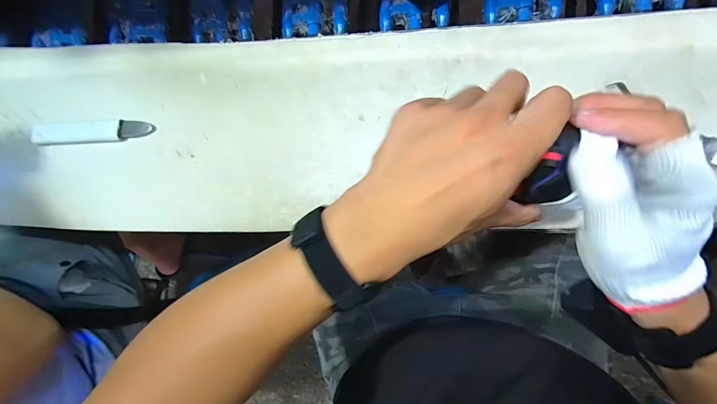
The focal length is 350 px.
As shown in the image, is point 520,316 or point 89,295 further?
point 89,295

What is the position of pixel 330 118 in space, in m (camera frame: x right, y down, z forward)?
(-0.032, -0.099, 0.414)

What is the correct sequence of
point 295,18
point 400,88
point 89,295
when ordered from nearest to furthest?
point 400,88
point 295,18
point 89,295

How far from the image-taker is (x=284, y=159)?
0.421 metres

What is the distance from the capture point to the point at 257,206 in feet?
1.381

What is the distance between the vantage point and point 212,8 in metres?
0.514

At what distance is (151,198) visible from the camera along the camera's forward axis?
426 millimetres

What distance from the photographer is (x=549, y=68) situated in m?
0.386

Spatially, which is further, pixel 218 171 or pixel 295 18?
pixel 295 18

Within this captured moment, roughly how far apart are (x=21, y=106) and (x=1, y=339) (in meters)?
0.295

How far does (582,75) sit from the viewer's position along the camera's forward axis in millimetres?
379

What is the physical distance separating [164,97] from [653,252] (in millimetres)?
508

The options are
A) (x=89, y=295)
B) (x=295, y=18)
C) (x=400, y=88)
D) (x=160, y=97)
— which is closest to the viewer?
(x=400, y=88)

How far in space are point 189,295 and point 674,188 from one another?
12.17 inches

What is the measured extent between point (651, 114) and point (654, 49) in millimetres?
241

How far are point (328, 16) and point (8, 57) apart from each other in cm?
43.2

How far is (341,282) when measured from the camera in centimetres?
22.0

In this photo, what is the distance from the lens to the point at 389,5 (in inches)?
18.79

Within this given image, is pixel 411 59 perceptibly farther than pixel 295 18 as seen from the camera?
No

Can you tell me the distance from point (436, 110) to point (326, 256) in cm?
11.5

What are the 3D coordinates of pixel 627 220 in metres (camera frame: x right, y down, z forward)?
(0.157, 0.011, 0.205)

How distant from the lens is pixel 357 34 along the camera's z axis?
0.421 meters

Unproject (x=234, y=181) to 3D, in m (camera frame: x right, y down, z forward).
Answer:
(-0.150, -0.024, 0.425)
